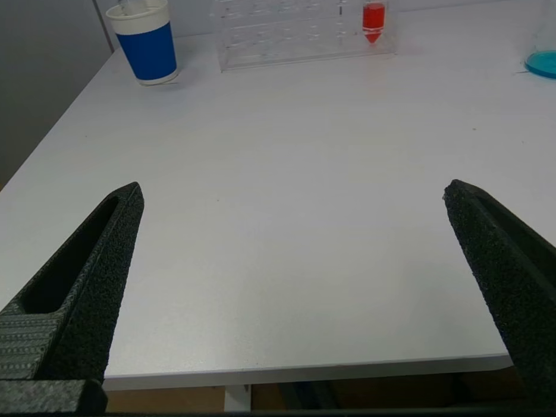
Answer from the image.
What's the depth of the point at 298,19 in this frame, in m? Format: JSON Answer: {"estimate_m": 0.559}
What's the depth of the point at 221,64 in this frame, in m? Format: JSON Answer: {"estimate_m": 0.512}
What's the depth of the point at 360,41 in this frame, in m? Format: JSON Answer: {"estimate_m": 0.506}
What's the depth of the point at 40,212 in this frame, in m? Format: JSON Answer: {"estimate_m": 0.337}
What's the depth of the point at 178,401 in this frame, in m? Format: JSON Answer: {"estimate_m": 0.231}
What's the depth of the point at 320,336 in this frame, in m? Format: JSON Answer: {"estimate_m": 0.225}
